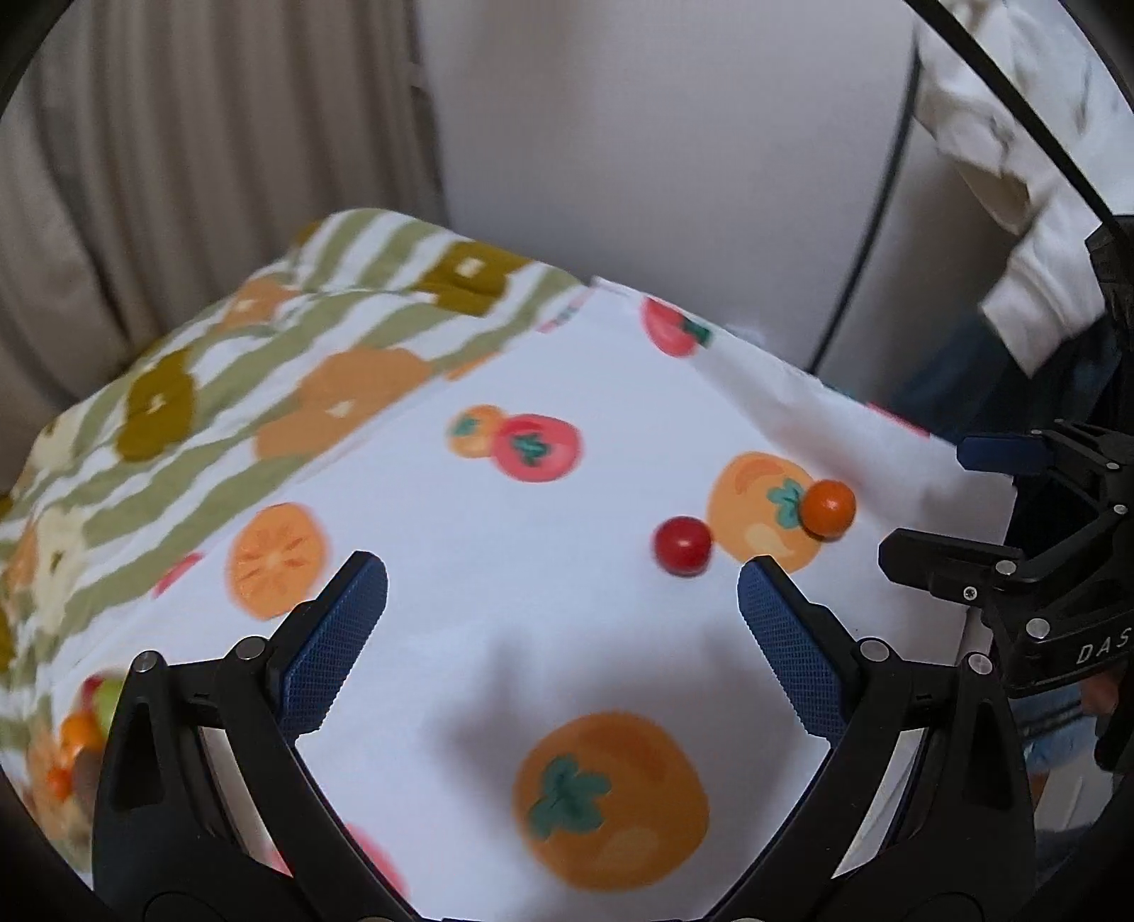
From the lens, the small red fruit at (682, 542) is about 8.5 inches away.
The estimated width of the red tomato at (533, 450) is 2.4 inches.
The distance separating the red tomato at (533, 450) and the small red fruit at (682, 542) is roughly 4.8 inches.
